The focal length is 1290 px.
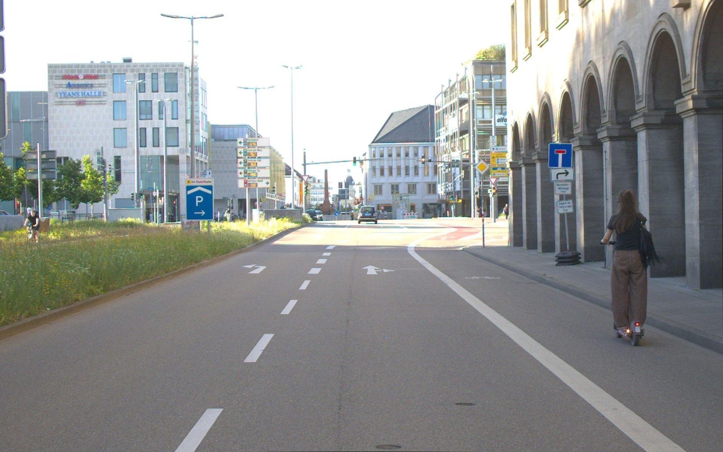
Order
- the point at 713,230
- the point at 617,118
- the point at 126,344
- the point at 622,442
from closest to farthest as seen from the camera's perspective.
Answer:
the point at 622,442 → the point at 126,344 → the point at 713,230 → the point at 617,118

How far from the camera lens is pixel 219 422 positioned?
9177mm

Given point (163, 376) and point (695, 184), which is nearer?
point (163, 376)

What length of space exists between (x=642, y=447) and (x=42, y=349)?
24.4 feet

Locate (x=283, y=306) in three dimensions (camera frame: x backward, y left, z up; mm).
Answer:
(-20250, 1184, -1320)

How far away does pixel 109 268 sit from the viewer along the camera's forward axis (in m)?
21.8

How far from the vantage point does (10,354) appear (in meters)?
13.3

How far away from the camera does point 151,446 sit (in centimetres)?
830

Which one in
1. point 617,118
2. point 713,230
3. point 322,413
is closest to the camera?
point 322,413

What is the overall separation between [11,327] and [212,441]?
22.9 feet

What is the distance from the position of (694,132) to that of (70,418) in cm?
1787

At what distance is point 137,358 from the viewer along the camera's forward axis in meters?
13.1

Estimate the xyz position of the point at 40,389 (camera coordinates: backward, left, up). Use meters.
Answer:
(-10.79, 2.67, -1.39)

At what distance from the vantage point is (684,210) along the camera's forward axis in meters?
24.7

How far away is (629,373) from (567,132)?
2426 centimetres

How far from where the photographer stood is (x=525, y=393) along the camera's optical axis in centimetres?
1092

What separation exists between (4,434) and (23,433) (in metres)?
0.13

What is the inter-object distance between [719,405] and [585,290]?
42.3ft

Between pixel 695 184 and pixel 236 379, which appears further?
pixel 695 184

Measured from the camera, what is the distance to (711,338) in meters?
14.6

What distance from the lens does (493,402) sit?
34.2 ft

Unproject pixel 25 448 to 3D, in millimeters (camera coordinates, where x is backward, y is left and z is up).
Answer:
(-8132, 2102, -1422)

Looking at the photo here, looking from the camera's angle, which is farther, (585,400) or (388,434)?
(585,400)
